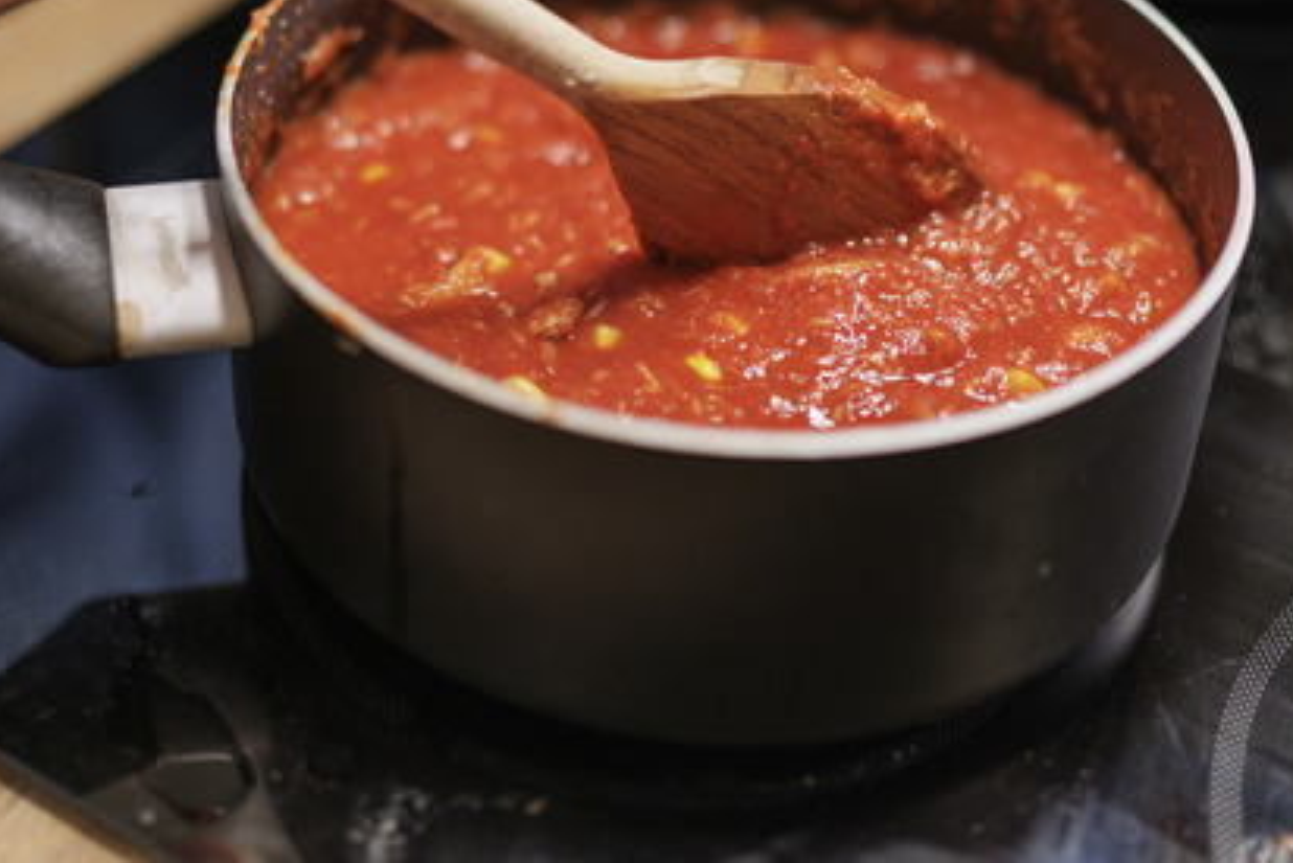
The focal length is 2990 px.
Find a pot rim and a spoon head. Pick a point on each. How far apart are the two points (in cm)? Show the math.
Pot rim: at (735, 431), depth ~ 47.9 cm
Spoon head: at (770, 158), depth ~ 55.1 cm
Gap in the image plane ~ 4.5 cm
Depth gap = 55.1 - 47.9 = 7.2 cm
Total distance = sqrt(gap in the image plane**2 + depth gap**2) = sqrt(4.5**2 + 7.2**2) = 8.5 cm
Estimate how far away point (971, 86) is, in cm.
64.8
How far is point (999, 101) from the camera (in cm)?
64.3
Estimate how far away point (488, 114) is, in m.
0.633
